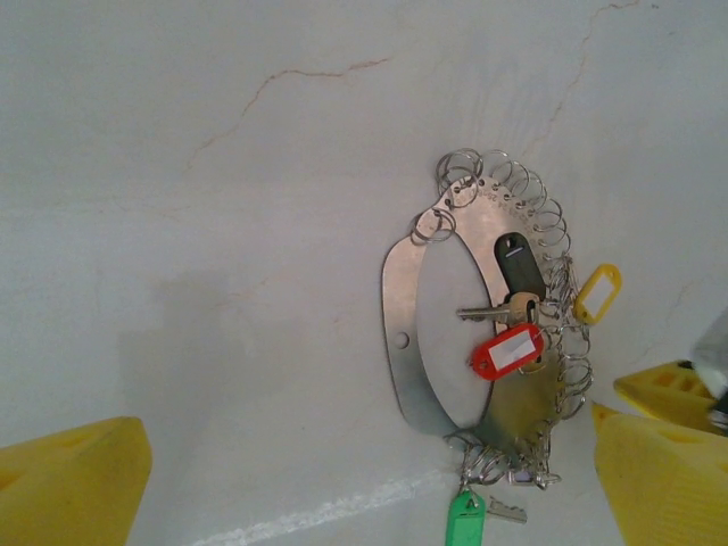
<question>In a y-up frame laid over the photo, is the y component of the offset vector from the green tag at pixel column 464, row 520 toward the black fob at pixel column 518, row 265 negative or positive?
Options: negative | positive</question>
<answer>positive</answer>
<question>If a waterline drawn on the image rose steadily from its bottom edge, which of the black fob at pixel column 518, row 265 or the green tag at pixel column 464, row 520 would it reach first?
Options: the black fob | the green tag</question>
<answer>the green tag</answer>
